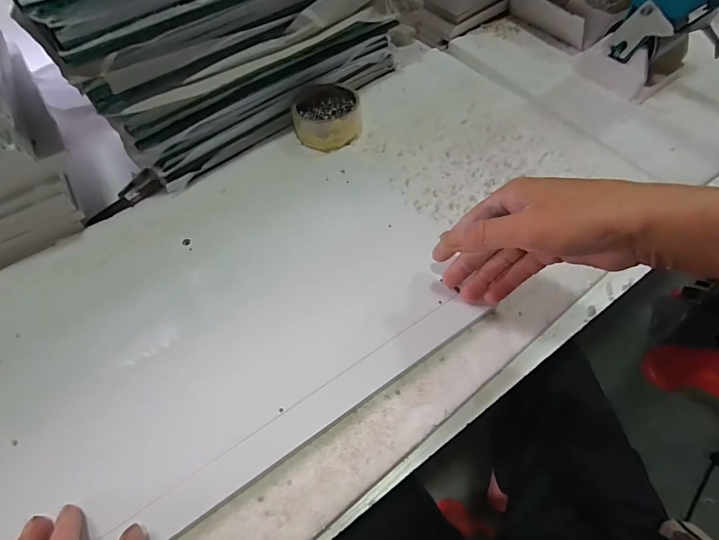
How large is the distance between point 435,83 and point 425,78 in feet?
0.061

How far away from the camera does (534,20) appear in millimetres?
622

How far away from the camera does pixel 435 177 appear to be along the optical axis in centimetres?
46.2

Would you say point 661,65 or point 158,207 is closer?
point 158,207

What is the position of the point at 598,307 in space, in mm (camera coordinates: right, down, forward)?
(235, 37, 387)

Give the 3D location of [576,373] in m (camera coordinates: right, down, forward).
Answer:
(0.341, 0.161, 0.614)

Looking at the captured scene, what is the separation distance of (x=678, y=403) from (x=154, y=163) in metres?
1.470

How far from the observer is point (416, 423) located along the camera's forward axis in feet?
1.030

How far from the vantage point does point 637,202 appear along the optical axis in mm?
226

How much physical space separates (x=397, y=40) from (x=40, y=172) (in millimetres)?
533

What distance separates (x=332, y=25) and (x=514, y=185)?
0.311m

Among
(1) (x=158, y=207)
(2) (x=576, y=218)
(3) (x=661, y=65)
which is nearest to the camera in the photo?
(2) (x=576, y=218)

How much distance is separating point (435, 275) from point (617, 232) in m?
0.162

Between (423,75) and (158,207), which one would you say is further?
(423,75)

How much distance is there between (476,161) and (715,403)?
1.160m

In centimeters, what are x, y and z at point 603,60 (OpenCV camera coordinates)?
(33.0, -28.2, 53.0)

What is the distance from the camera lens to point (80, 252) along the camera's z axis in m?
0.411

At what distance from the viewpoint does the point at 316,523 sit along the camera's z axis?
0.281 m

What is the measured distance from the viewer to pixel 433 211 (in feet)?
1.427

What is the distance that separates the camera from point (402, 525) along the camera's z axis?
0.394 meters

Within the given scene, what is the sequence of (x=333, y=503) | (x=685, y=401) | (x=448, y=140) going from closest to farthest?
(x=333, y=503) < (x=448, y=140) < (x=685, y=401)

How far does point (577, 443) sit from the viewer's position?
0.546 meters

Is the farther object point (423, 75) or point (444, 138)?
point (423, 75)
